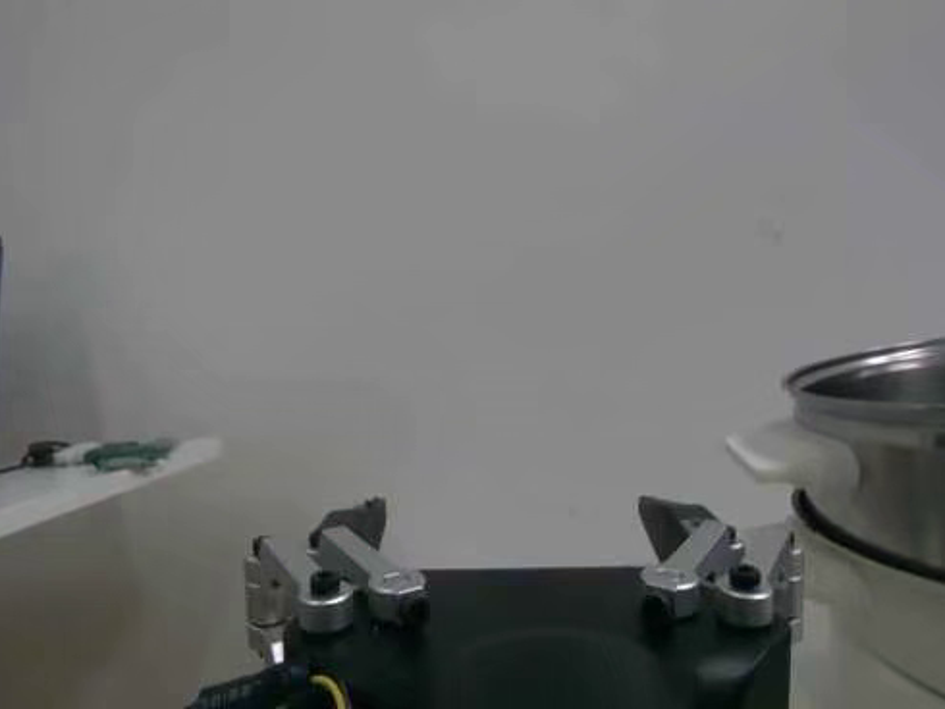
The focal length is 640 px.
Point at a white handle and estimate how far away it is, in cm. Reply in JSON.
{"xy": [791, 457], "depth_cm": 30.1}
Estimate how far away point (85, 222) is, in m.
0.77
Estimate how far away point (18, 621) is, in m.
0.82
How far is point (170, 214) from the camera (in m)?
0.74
